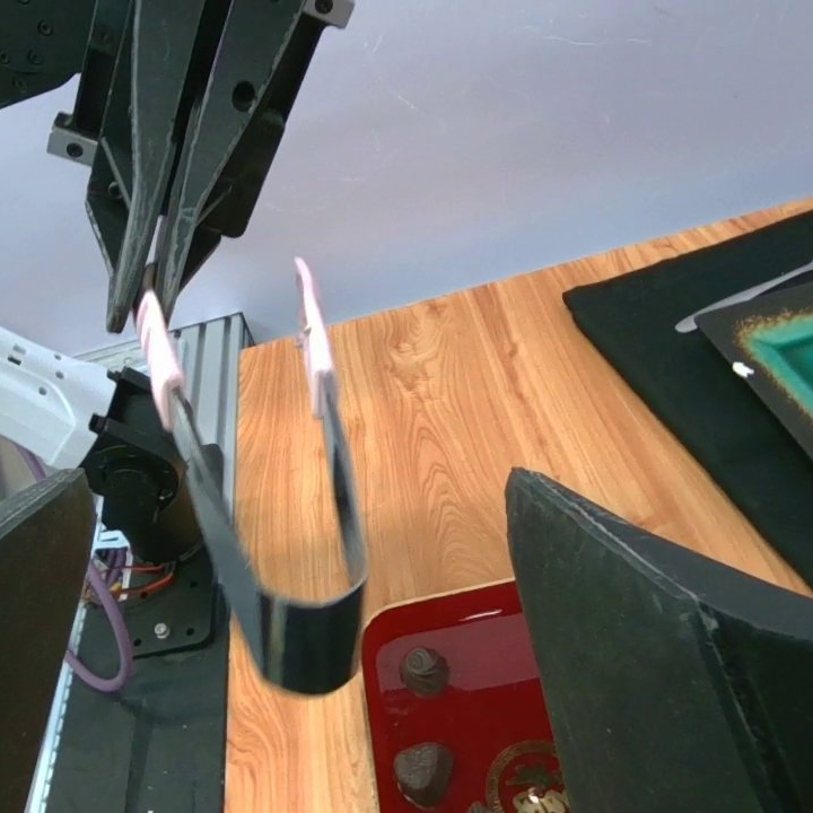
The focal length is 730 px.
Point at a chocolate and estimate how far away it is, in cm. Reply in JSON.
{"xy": [426, 760], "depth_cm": 39.5}
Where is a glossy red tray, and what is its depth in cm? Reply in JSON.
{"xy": [486, 718], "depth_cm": 41.8}
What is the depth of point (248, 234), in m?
0.751
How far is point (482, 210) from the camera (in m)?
0.738
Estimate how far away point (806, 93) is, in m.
0.674
